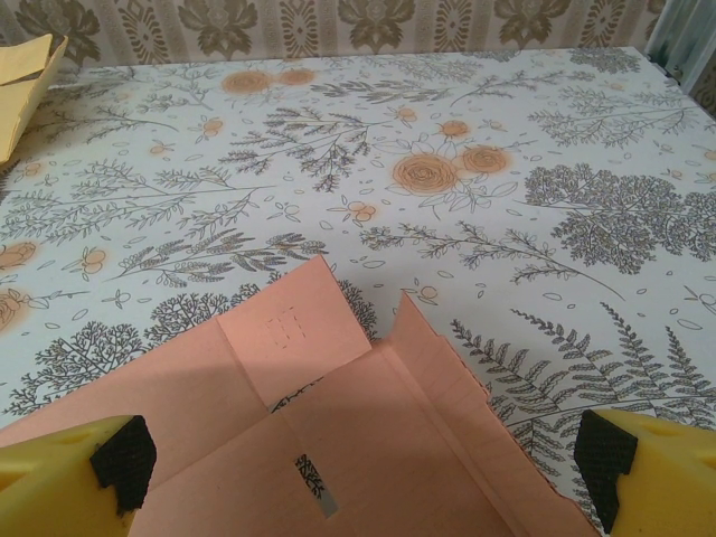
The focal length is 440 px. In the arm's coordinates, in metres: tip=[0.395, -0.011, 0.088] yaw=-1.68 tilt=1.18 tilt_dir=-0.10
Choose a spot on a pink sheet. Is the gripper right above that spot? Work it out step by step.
Pink sheet: at (336, 436)
Spot straight below the gripper: (370, 518)
Error right in the picture ≈ -0.011 m
Error up in the picture ≈ 0.027 m
Picture right, in the arm's axes = (cos(yaw), sin(yaw)) = (cos(-1.68), sin(-1.68)) = (-0.109, -0.994)
Picture up, in the arm's axes = (-sin(yaw), cos(yaw)) = (0.994, -0.109)
Move = error right × picture right + error up × picture up = -0.011 × (-0.109, -0.994) + 0.027 × (0.994, -0.109) = (0.028, 0.008) m
New position = tip + move = (0.395, -0.011) + (0.028, 0.008) = (0.423, -0.003) m
Distance to move = √(0.028² + 0.008²) = 0.029 m
Lined up (within 0.02 m)? 0.029 ≥ 0.02, so no
